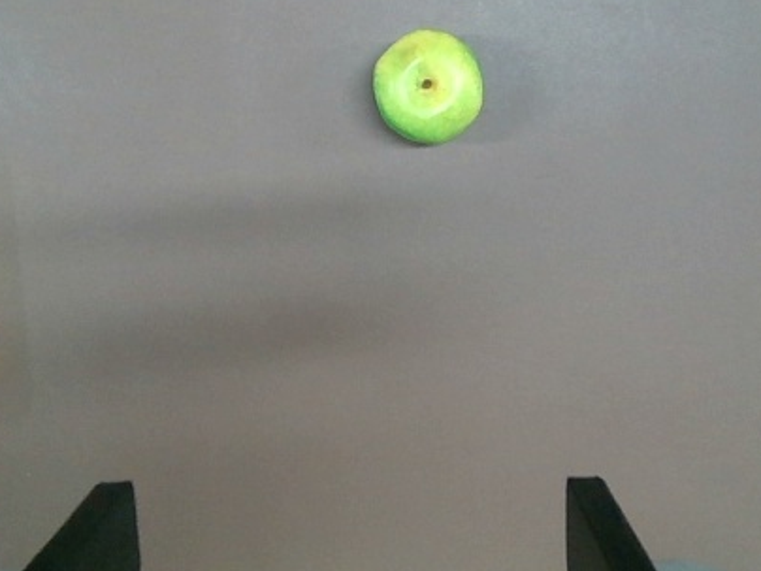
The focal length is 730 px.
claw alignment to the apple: 3.3cm right, 12.2cm up.
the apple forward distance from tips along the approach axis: 35.9cm.
